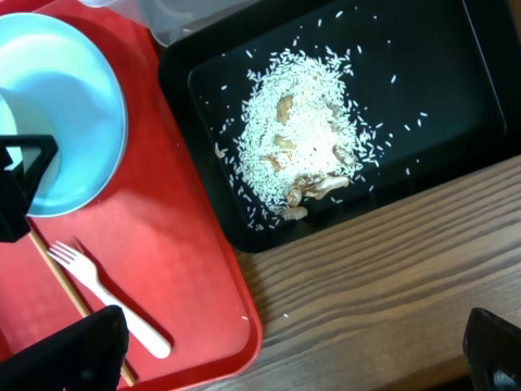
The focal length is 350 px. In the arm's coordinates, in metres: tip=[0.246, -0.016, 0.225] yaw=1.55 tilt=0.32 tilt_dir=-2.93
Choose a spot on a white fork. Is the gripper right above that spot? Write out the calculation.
White fork: pixel (67, 256)
Spot straight below the gripper: (315, 204)
Gap right in the picture ≈ -0.252 m
Gap up in the picture ≈ -0.059 m
Picture right, in the arm's axes = (cos(yaw), sin(yaw)) = (cos(1.55), sin(1.55)) = (0.021, 1.000)
Picture up, in the arm's axes = (-sin(yaw), cos(yaw)) = (-1.000, 0.021)
Move = gap right × picture right + gap up × picture up = -0.252 × (0.021, 1.000) + (-0.059) × (-1.000, 0.021) = (0.054, -0.253) m
Goal = tip + move = (0.246, -0.016) + (0.054, -0.253) = (0.300, -0.269) m
Distance to move = √(0.054² + (-0.253)²) = 0.259 m
Lined up (within 0.02 m)? 0.259 ≥ 0.02, so no
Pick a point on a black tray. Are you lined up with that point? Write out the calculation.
Black tray: pixel (452, 53)
Spot straight below the gripper: (315, 204)
Gap right in the picture ≈ 0.114 m
Gap up in the picture ≈ 0.130 m
Picture right, in the arm's axes = (cos(yaw), sin(yaw)) = (cos(1.55), sin(1.55)) = (0.021, 1.000)
Picture up, in the arm's axes = (-sin(yaw), cos(yaw)) = (-1.000, 0.021)
Move = gap right × picture right + gap up × picture up = 0.114 × (0.021, 1.000) + 0.130 × (-1.000, 0.021) = (-0.128, 0.117) m
Goal = tip + move = (0.246, -0.016) + (-0.128, 0.117) = (0.118, 0.101) m
Distance to move = √((-0.128)² + 0.117²) = 0.173 m
Lined up (within 0.02 m)? 0.173 ≥ 0.02, so no
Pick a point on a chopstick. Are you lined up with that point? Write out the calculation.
Chopstick: pixel (41, 248)
Spot straight below the gripper: (315, 204)
Gap right in the picture ≈ -0.281 m
Gap up in the picture ≈ -0.052 m
Picture right, in the arm's axes = (cos(yaw), sin(yaw)) = (cos(1.55), sin(1.55)) = (0.021, 1.000)
Picture up, in the arm's axes = (-sin(yaw), cos(yaw)) = (-1.000, 0.021)
Move = gap right × picture right + gap up × picture up = -0.281 × (0.021, 1.000) + (-0.052) × (-1.000, 0.021) = (0.046, -0.282) m
Goal = tip + move = (0.246, -0.016) + (0.046, -0.282) = (0.292, -0.298) m
Distance to move = √(0.046² + (-0.282)²) = 0.286 m
Lined up (within 0.02 m)? 0.286 ≥ 0.02, so no
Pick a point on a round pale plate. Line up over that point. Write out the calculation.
Round pale plate: pixel (24, 52)
Spot straight below the gripper: (315, 204)
Gap right in the picture ≈ -0.276 m
Gap up in the picture ≈ 0.140 m
Picture right, in the arm's axes = (cos(yaw), sin(yaw)) = (cos(1.55), sin(1.55)) = (0.021, 1.000)
Picture up, in the arm's axes = (-sin(yaw), cos(yaw)) = (-1.000, 0.021)
Move = gap right × picture right + gap up × picture up = -0.276 × (0.021, 1.000) + 0.140 × (-1.000, 0.021) = (-0.146, -0.273) m
Goal = tip + move = (0.246, -0.016) + (-0.146, -0.273) = (0.100, -0.289) m
Distance to move = √((-0.146)² + (-0.273)²) = 0.310 m
Lined up to begin with (within 0.02 m)? 0.310 ≥ 0.02, so no
